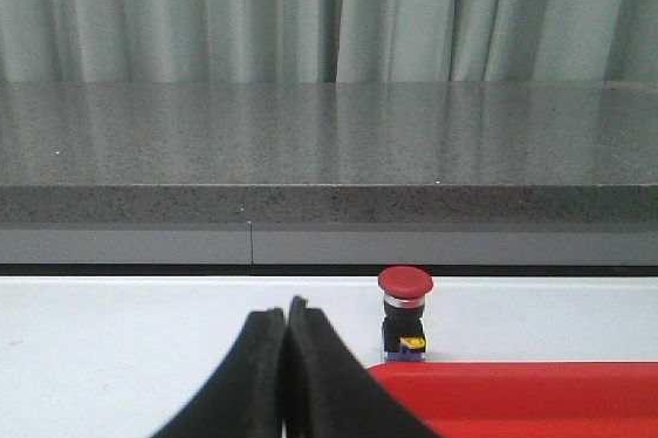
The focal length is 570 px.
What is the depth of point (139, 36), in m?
1.113
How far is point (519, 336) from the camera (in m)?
0.474
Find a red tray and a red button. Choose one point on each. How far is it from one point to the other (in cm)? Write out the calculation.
Red tray: at (570, 428), depth ≈ 37.0 cm
Red button: at (404, 281), depth ≈ 40.4 cm
Gap in the image plane ≈ 13.3 cm
Depth gap = 40.4 - 37.0 = 3.4 cm
Distance = sqrt(gap in the image plane^2 + depth gap^2) = sqrt(13.3^2 + 3.4^2) = 13.7 cm
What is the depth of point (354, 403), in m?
0.081
